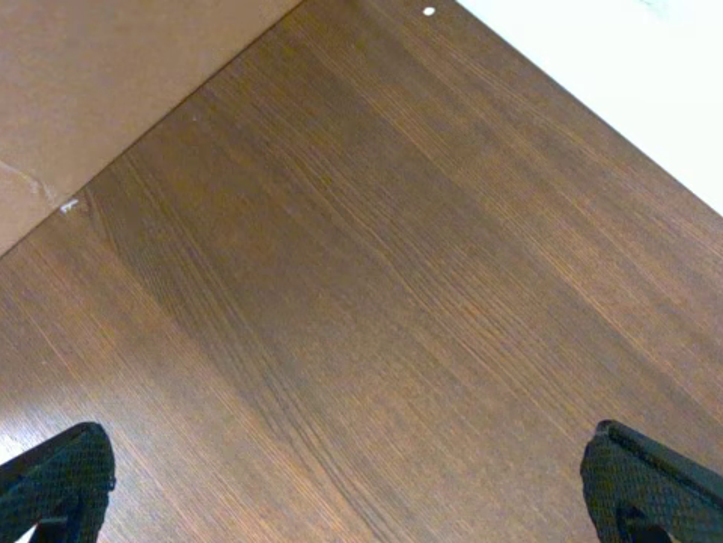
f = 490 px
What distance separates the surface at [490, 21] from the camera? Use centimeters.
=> 49.8
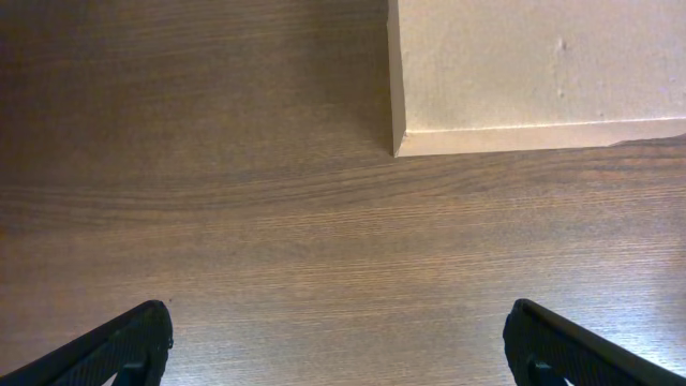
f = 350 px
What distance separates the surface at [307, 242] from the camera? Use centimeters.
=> 32.4
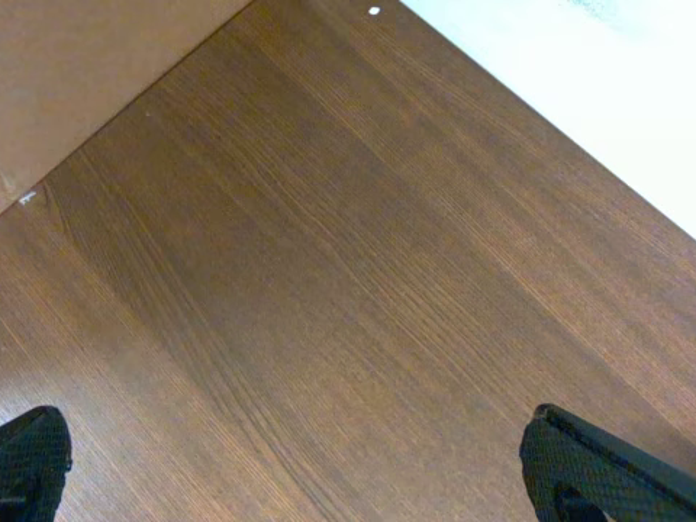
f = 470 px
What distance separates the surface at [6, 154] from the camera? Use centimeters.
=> 41.7
